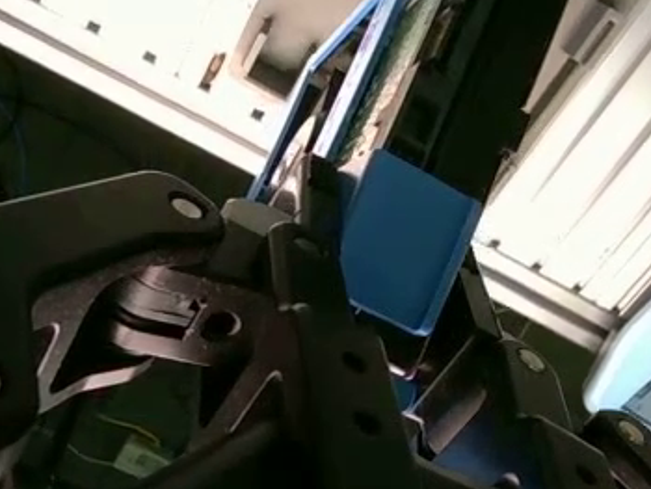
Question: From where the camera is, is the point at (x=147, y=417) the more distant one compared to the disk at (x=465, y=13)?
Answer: Yes

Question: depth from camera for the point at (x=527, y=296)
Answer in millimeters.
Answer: 578 millimeters

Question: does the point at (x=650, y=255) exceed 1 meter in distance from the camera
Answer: No

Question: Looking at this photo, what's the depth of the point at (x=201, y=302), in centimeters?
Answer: 10.9 centimeters

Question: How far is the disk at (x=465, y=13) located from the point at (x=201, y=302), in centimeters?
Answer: 7.7 centimeters

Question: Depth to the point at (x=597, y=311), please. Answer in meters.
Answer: 0.585 meters

